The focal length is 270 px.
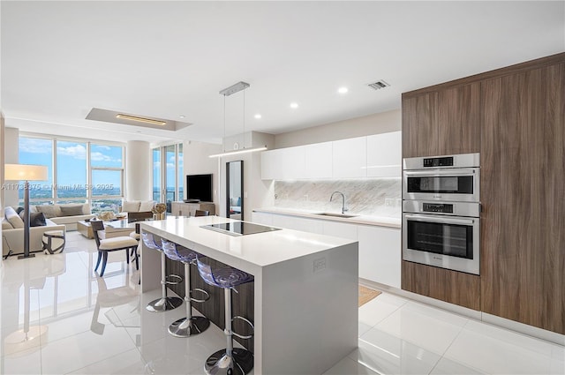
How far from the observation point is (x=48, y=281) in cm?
379

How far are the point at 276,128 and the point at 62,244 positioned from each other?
4855 millimetres

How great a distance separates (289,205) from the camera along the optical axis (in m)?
5.57

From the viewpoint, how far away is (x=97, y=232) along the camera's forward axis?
4.16 meters

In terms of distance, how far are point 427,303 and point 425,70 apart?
2.59m

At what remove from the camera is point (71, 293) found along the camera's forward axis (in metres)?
3.41

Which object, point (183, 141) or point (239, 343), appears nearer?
point (239, 343)

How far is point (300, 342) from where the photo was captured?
189 centimetres

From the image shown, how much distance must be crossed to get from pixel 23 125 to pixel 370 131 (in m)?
7.25

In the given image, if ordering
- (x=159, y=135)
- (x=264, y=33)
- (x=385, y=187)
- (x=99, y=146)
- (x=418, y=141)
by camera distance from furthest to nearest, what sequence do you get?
(x=99, y=146), (x=159, y=135), (x=385, y=187), (x=418, y=141), (x=264, y=33)

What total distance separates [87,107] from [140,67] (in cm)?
190

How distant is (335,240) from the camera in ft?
7.71

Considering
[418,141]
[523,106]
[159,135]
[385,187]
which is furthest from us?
[159,135]

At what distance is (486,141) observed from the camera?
2.70 meters

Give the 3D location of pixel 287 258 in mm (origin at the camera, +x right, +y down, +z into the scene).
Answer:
(33, 483, 1834)

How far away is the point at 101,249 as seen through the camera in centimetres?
392

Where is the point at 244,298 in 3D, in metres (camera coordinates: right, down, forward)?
(-0.32, 0.95, 2.29)

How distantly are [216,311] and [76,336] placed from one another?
1252mm

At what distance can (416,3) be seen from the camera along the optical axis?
1671 millimetres

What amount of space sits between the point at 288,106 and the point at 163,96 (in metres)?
1.64

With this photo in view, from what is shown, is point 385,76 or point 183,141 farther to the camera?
point 183,141

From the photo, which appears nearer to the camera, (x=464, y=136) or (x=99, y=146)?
(x=464, y=136)

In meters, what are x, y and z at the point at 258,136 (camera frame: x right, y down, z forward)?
(-0.50, -1.06, 5.53)
